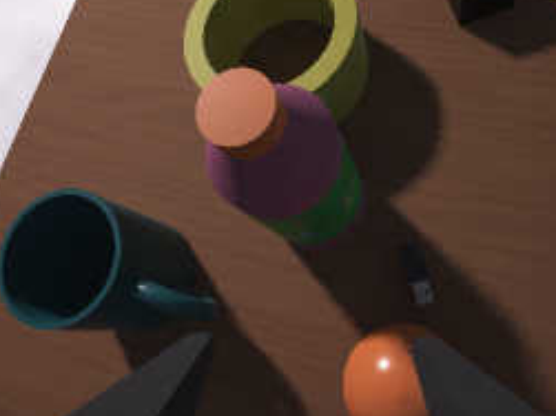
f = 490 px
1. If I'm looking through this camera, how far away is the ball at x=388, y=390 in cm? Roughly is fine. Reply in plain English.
Roughly 20 cm from the viewpoint.
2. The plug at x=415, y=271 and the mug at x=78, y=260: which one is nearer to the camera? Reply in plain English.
It looks like the plug is nearer.
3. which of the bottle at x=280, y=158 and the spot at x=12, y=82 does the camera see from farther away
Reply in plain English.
My answer is the spot at x=12, y=82.
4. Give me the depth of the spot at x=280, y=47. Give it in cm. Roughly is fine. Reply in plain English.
Depth: 32 cm.
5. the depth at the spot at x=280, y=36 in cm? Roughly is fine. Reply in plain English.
Its depth is about 32 cm.
